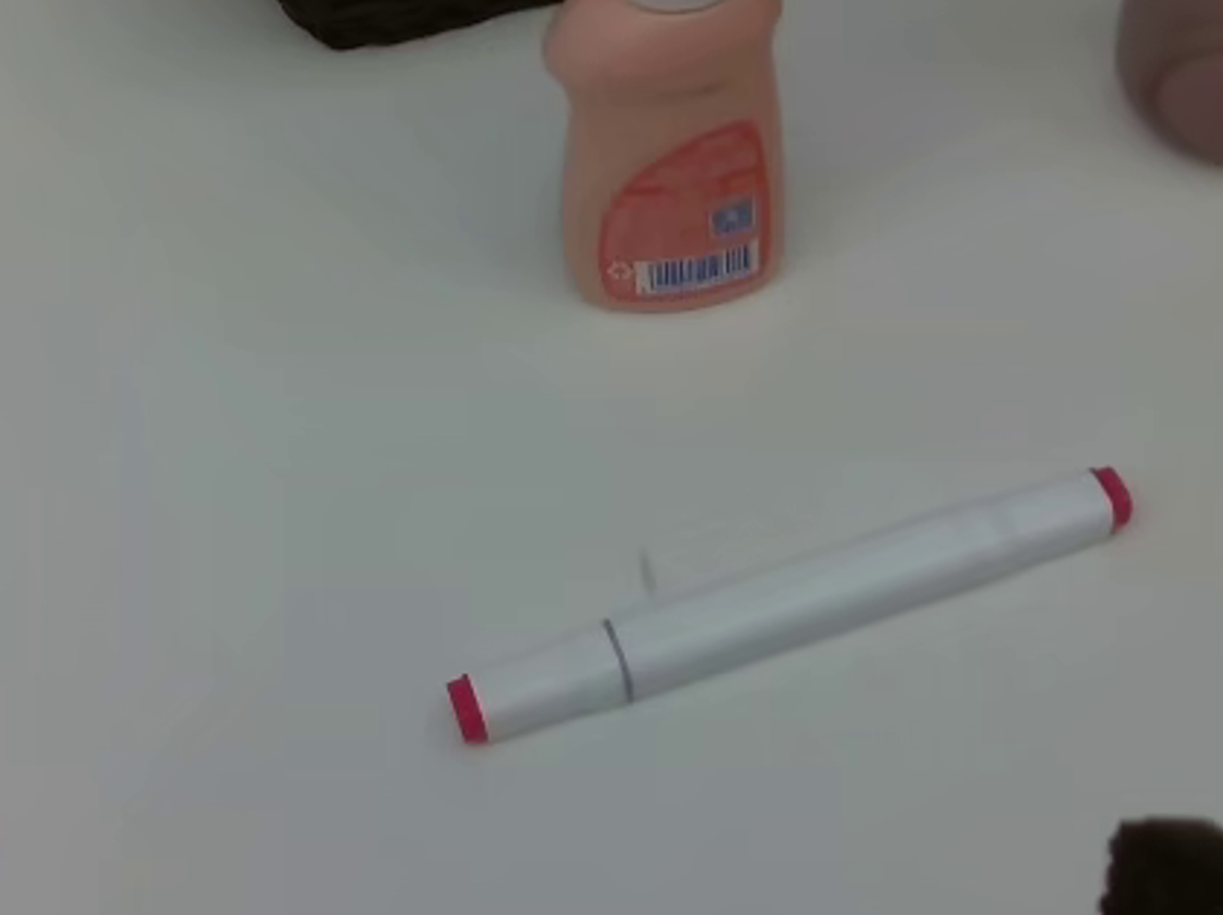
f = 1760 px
If you measured the marker with a tape, what would you get along its longest side?
A) 16 centimeters B) 44 centimeters C) 26 centimeters
A
what is distance between the marker at (788, 605) and the peach-pink bottle at (669, 97)
A) 18 centimeters B) 11 centimeters
B
Estimate the distance from the camera to the peach-pink bottle.
A) 75 centimeters B) 39 centimeters
B
